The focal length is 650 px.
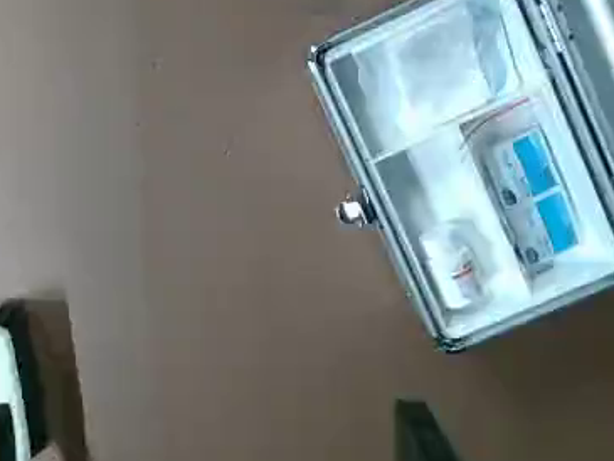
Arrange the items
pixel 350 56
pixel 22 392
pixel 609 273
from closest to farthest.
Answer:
pixel 350 56 → pixel 609 273 → pixel 22 392

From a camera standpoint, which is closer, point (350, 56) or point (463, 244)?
point (350, 56)

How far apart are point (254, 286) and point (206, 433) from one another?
0.503 feet

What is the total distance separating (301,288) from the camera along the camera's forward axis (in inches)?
24.10

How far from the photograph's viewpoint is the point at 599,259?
0.506 metres

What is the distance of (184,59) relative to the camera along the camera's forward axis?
1.865 ft

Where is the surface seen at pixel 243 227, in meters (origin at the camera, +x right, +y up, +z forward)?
(-0.060, 0.003, 0.599)

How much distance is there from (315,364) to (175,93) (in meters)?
0.283

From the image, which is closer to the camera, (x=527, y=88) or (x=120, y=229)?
(x=527, y=88)

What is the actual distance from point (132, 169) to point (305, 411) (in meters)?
0.281

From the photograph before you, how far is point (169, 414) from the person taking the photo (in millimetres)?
632

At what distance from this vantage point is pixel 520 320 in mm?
502

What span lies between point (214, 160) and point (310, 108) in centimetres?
9.9

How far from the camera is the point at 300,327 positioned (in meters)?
0.619

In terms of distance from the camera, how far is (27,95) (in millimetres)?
570

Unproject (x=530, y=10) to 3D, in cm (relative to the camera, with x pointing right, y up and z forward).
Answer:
(15.5, 15.3, 45.7)

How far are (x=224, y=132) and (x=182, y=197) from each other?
2.83 inches

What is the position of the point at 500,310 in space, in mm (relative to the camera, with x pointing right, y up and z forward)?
(143, -59, 506)

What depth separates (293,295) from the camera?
2.011 feet

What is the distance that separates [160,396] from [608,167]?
435 millimetres

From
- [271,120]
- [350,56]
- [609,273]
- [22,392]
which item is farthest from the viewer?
[22,392]

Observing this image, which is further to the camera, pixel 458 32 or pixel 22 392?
pixel 22 392

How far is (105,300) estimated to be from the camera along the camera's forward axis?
609 mm
